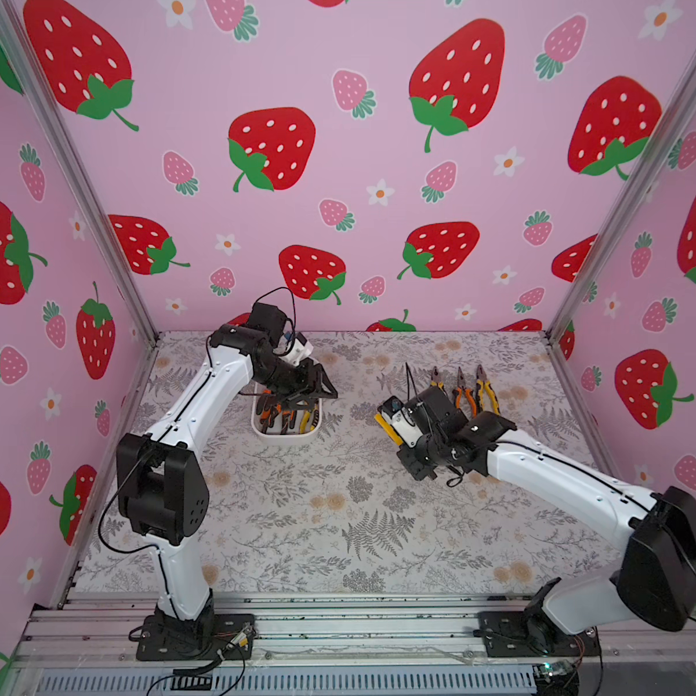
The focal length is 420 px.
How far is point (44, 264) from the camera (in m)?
0.81
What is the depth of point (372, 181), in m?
0.94
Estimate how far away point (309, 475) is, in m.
0.96
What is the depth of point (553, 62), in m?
0.77
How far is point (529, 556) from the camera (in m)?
0.84
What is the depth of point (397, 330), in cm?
125.6
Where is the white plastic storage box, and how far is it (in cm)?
(266, 438), 97.2 cm
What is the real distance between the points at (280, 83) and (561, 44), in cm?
50.6
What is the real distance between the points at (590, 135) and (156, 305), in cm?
110.4
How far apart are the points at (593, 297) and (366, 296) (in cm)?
58.7
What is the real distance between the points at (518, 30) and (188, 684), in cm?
127.2
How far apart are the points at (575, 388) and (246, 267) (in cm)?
95.4
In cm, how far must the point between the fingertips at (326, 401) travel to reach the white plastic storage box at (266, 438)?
21.3
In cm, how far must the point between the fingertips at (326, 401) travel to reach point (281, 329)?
18.2
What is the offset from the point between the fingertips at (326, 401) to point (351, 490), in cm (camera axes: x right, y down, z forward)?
5.4, 20.3, 9.2
